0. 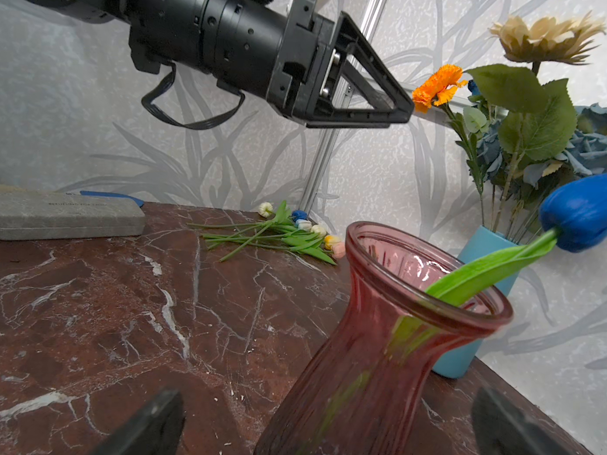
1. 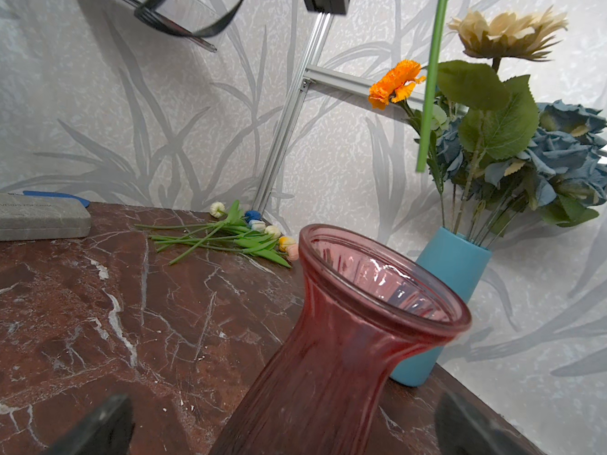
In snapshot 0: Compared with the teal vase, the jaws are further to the left in the image.
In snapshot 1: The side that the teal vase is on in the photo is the right.
